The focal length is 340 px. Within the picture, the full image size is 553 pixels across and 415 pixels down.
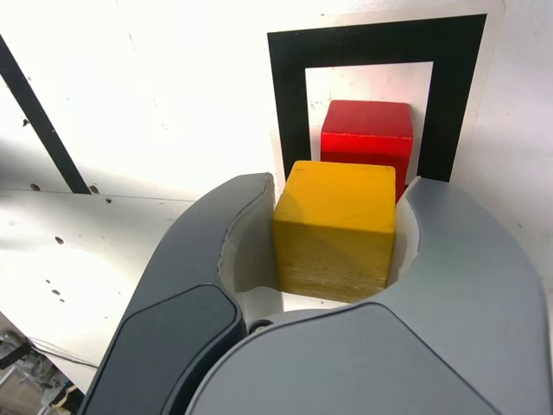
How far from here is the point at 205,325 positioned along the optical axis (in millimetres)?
67

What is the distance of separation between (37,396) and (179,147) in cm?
401.0

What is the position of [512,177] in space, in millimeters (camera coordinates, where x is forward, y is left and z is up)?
(182, -130, 17)

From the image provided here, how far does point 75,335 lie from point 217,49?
19.13 inches

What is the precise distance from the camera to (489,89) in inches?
6.24

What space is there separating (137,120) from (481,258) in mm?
213

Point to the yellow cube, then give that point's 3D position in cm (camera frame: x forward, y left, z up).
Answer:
(336,229), at (10.6, -2.0, -0.7)

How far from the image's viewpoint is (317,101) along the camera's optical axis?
0.601 ft

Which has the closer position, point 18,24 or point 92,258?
point 18,24

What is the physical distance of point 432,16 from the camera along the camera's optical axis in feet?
0.481

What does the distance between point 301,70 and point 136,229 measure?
20.2 cm

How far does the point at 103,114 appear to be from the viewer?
0.741ft

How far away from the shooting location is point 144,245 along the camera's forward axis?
305 mm

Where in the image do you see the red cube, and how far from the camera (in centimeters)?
[367,138], 14.4 centimeters

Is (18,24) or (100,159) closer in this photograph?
(18,24)

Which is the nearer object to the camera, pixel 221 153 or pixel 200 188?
pixel 221 153

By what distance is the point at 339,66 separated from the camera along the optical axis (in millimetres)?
169

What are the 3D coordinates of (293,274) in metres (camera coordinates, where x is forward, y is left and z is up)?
(0.123, -0.007, -0.024)

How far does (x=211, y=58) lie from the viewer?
183 mm
